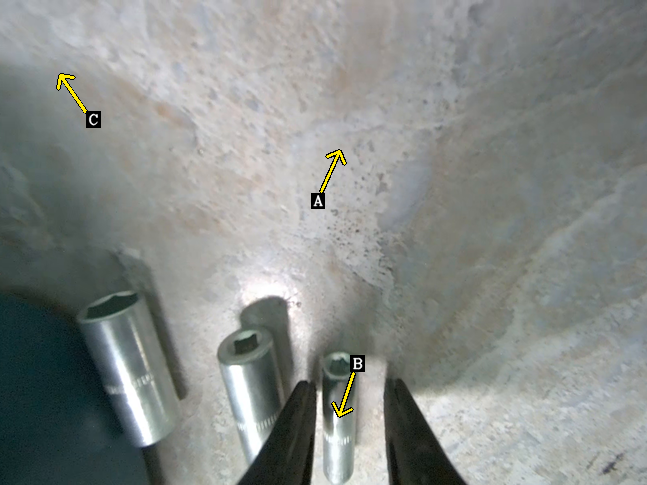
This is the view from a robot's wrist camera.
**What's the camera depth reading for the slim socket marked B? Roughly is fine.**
~9 cm.

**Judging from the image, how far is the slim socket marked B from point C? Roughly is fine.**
~12 cm.

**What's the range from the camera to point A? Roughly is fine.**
~7 cm.

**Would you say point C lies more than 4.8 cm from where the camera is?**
Yes.

